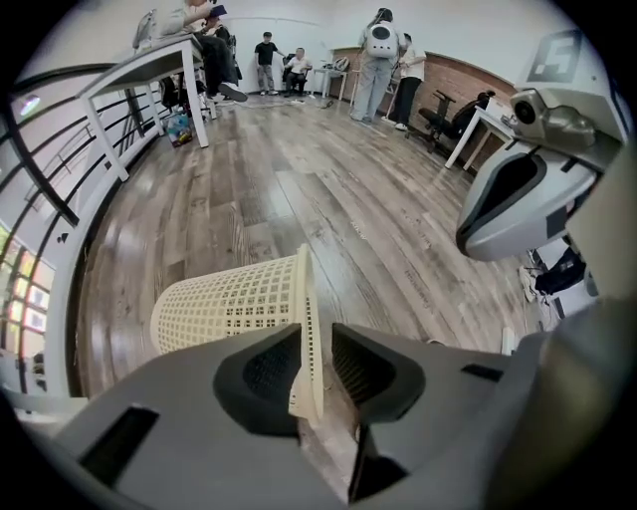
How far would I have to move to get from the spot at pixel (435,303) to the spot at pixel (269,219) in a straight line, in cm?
63.8
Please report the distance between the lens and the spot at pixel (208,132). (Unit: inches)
37.0
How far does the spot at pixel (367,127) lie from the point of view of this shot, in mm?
1405
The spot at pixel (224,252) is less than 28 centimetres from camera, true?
No
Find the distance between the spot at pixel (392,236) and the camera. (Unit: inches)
21.1
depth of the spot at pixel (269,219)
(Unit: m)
0.497
